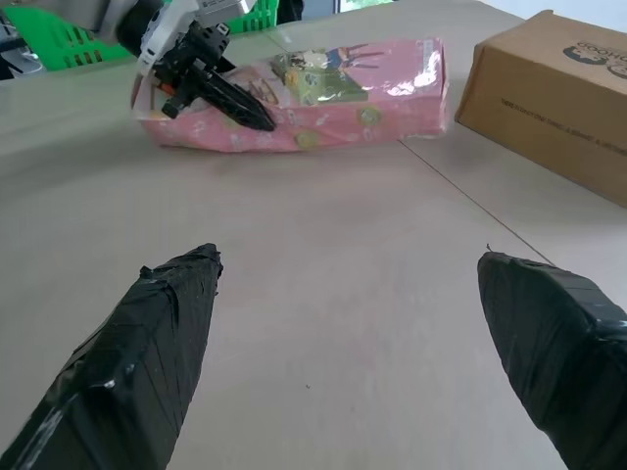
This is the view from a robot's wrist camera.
<question>Which is farther away in this picture, point (589, 378) or point (252, 69)?</question>
<answer>Point (252, 69)</answer>
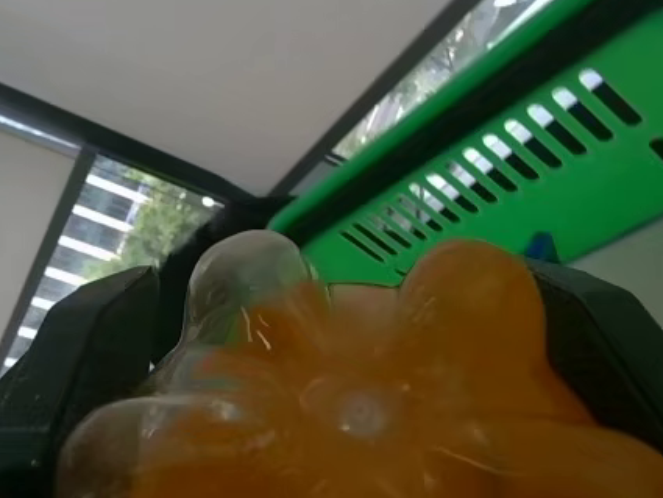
<question>Which is farther away in this picture, point (393, 63) or point (442, 392)?</question>
<answer>Point (393, 63)</answer>
